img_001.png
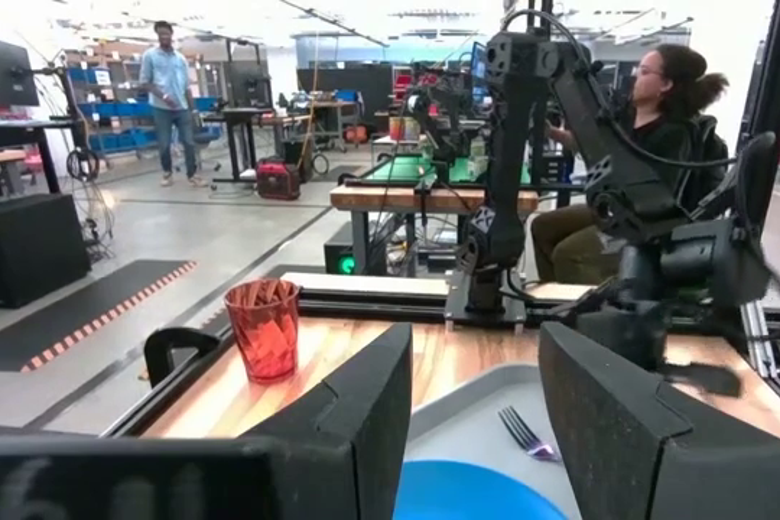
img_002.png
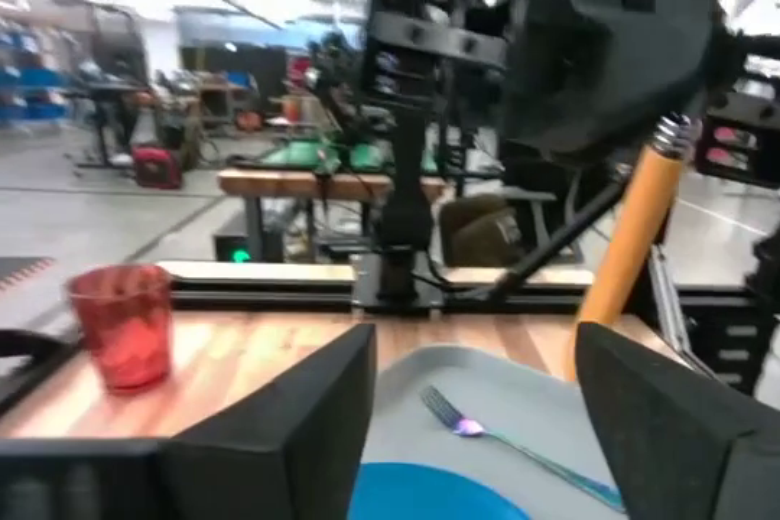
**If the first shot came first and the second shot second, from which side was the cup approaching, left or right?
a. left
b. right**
b

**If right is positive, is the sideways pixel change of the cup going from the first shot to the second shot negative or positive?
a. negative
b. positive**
a

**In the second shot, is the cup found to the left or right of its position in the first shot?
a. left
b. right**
a

